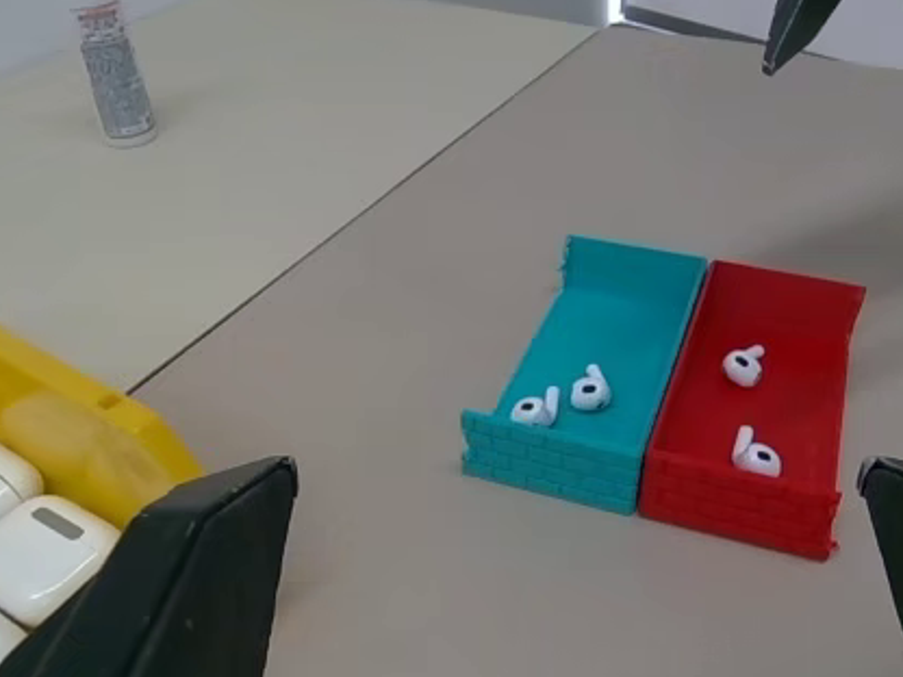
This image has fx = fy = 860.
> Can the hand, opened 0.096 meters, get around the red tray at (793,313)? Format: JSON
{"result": true}
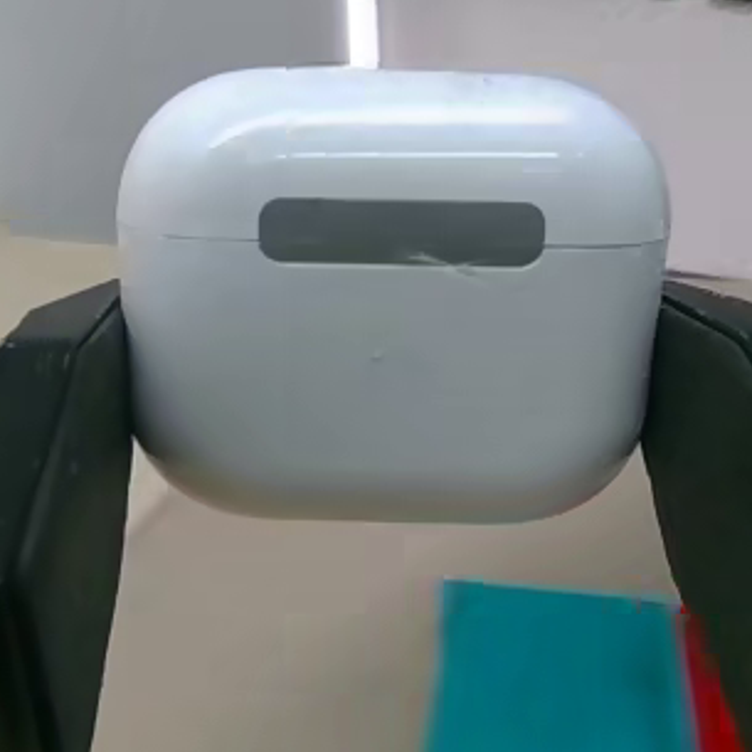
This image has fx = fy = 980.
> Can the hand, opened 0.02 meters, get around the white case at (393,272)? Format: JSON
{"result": false}
